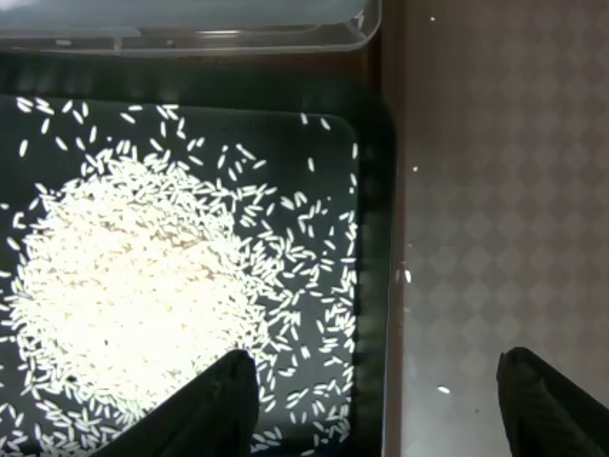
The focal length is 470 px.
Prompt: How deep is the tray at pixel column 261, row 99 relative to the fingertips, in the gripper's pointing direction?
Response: 5.5 in.

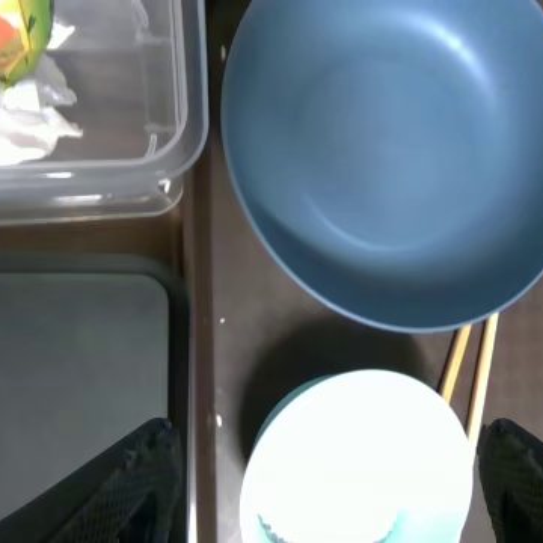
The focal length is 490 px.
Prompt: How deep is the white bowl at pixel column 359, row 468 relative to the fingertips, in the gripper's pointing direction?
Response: 5.2 in.

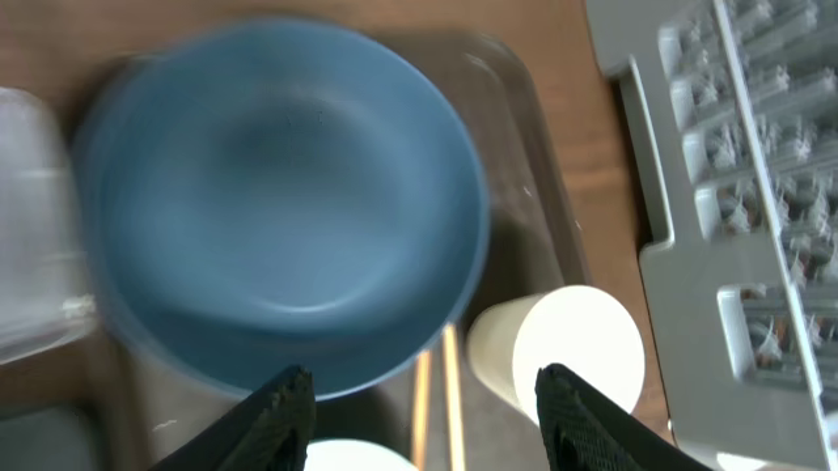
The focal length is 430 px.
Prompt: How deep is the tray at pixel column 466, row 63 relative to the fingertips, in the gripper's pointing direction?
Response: 10.8 in.

